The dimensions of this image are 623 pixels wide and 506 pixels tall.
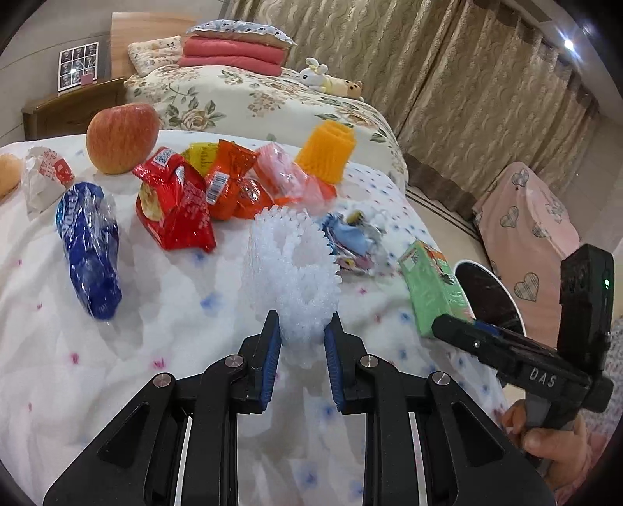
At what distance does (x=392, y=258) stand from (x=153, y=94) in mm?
1236

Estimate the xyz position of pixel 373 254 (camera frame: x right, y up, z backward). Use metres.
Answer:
(0.061, 0.001, -0.194)

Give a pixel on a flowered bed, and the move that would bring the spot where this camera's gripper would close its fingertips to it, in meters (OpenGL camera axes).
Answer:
(253,101), offset (-0.178, 0.630, -0.646)

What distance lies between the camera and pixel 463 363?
0.165 meters

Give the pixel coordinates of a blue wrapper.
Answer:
[90, 249]

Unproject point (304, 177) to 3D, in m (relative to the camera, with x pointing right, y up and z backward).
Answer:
(0.004, 0.073, -0.214)

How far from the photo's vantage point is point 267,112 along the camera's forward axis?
2.581 feet

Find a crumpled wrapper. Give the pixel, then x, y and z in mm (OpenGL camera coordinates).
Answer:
(351, 241), at (41, 11, -190)

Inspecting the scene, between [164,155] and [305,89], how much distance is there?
3.465 ft

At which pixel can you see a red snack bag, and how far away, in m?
(175, 202), 0.132 m

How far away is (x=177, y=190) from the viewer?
13.3cm

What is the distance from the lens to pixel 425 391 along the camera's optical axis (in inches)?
2.50

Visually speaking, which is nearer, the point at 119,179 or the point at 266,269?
the point at 266,269

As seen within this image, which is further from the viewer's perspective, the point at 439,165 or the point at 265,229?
the point at 439,165

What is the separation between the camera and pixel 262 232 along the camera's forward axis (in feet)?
0.392

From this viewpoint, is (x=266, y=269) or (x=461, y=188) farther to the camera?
(x=461, y=188)

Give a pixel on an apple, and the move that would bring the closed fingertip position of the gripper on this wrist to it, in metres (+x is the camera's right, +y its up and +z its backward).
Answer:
(123,138), offset (-0.177, 0.153, -0.040)

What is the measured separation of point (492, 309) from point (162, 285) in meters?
0.495

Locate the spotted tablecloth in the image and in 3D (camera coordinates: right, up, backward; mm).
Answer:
(143,344), at (-91, -51, -111)

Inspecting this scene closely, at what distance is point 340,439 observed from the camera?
0.348ft

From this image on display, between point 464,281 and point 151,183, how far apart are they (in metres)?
0.461

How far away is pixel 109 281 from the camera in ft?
0.331

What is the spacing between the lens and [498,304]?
32.3 centimetres
